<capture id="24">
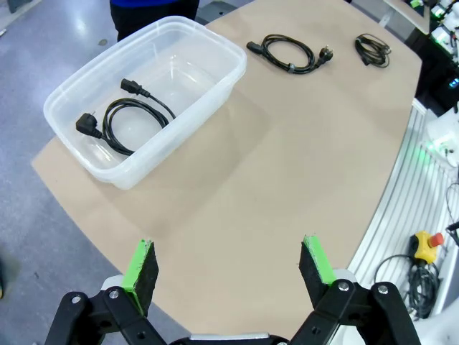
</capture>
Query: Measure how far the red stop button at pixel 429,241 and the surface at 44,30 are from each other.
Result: Around 302.7 centimeters
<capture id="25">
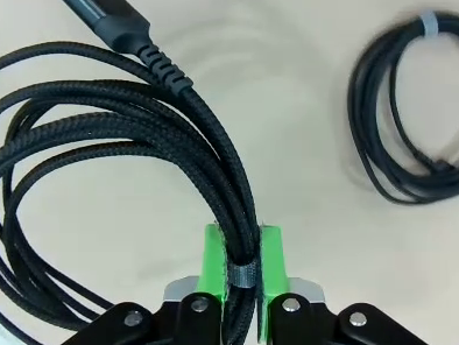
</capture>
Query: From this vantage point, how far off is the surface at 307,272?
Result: Around 33.6 centimeters
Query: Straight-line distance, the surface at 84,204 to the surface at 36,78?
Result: Around 9.8 centimeters
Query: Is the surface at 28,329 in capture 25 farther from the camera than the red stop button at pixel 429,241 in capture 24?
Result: No
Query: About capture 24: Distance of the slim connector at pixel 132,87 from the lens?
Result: Around 46.1 centimeters
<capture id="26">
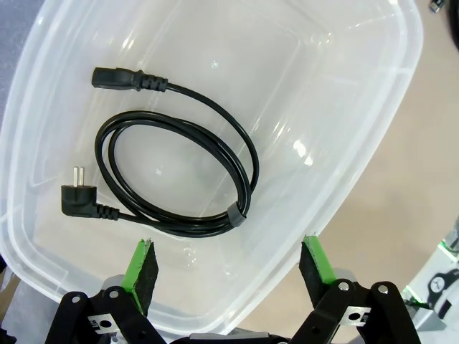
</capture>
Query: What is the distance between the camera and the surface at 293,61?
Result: Around 21.9 centimeters
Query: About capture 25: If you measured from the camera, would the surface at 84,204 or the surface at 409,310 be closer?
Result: The surface at 84,204
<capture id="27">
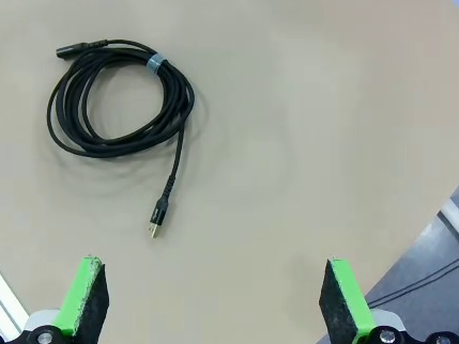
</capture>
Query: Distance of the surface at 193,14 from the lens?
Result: Around 39.4 centimeters
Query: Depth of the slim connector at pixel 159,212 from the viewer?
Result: Around 33.6 centimeters
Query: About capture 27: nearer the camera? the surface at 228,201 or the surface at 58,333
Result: The surface at 58,333
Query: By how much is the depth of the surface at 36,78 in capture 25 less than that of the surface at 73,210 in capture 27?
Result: 8.3 centimeters
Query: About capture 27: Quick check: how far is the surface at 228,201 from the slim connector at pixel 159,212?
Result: Around 6.3 centimeters
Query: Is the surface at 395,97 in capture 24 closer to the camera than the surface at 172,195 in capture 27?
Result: No
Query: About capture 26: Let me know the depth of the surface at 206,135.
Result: Around 21.6 centimeters
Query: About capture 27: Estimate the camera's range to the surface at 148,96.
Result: Around 37.3 centimeters
